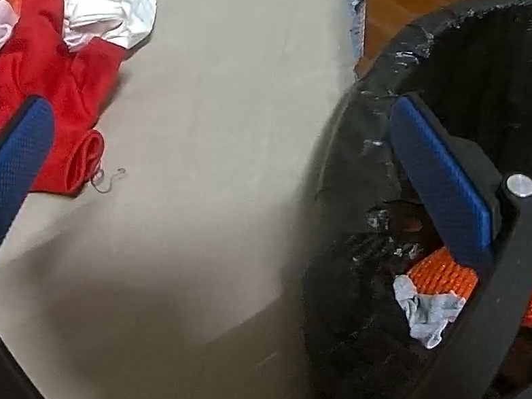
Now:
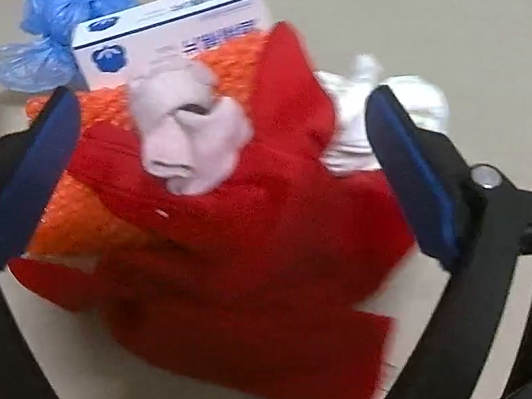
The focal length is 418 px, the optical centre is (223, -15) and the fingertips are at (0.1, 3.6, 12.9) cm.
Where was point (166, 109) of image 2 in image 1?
out of view
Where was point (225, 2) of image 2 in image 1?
out of view
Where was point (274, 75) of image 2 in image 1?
out of view
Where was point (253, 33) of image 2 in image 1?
out of view
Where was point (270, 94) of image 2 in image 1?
out of view
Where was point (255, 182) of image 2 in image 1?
[16, 48]
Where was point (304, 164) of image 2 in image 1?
[41, 31]
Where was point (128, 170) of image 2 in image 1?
out of view
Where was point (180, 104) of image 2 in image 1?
out of view
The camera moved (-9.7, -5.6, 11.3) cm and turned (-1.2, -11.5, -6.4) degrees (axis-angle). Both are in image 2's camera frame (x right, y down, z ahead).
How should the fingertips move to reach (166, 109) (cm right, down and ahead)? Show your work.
In image 1: out of view, so can't triangulate
Estimated depth ≈ 15.2 cm
Right of the camera ≈ -2.2 cm
Down from the camera ≈ 4.7 cm
Offset = (right, down, depth) - fingertips = (-2.2, 4.7, 15.2) - (0.1, 3.6, 12.9) = (-2.3, 1.1, 2.3) cm
If I closed now, would that point be between the fingertips? no
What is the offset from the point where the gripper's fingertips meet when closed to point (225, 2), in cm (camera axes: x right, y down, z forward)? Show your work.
In image 1: out of view, so can't triangulate
Estimated depth ≈ 21.2 cm
Right of the camera = (x - centre x) * depth / focal length = (225 - 223) * 21.2 / 418 = 0.1 cm
Down from the camera = (y - centre y) * depth / focal length = (2 - (-15)) * 21.2 / 418 = 0.9 cm
Offset = (right, down, depth) - fingertips = (0.1, 0.9, 21.2) - (0.1, 3.6, 12.9) = (0.0, -2.7, 8.3) cm
If I closed now, would that point be between the fingertips? no
